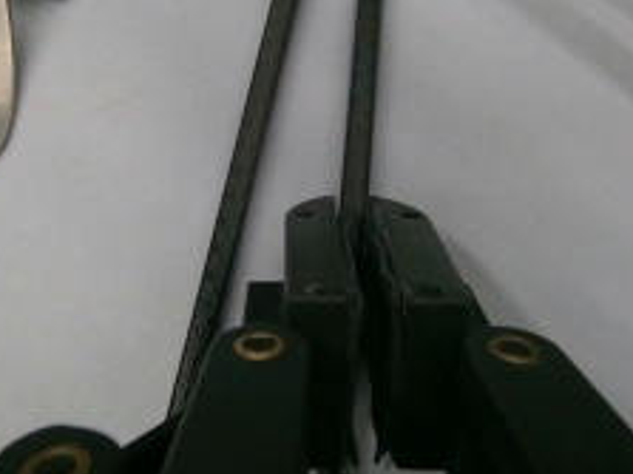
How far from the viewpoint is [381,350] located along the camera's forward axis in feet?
0.26

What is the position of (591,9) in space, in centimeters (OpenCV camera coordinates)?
(5.7, -4.7, 12.8)

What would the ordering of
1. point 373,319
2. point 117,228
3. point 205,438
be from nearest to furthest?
point 205,438
point 373,319
point 117,228

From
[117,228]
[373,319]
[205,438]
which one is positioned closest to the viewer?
[205,438]

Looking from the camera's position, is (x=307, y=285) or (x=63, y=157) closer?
(x=307, y=285)

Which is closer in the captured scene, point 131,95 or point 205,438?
point 205,438

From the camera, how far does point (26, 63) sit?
0.389 ft

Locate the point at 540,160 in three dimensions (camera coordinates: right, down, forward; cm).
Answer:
(4.3, -1.5, 11.9)

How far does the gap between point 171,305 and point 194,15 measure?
0.06 metres

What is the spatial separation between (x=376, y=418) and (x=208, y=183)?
0.178 feet

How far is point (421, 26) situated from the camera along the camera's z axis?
0.411 feet

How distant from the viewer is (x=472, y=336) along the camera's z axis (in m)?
0.07

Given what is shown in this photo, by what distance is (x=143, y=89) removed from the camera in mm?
118

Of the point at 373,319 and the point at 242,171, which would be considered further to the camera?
the point at 242,171

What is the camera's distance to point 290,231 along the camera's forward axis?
88 mm

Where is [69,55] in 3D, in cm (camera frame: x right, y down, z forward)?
(-4.9, -3.6, 11.9)

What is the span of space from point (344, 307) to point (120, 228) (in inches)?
2.18

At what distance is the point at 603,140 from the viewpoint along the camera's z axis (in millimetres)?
121

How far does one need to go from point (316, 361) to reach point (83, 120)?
72mm

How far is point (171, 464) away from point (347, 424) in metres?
0.03

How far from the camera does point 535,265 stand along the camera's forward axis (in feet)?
0.37

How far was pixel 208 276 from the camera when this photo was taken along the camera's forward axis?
10.8 cm

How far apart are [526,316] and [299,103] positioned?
2.26 inches
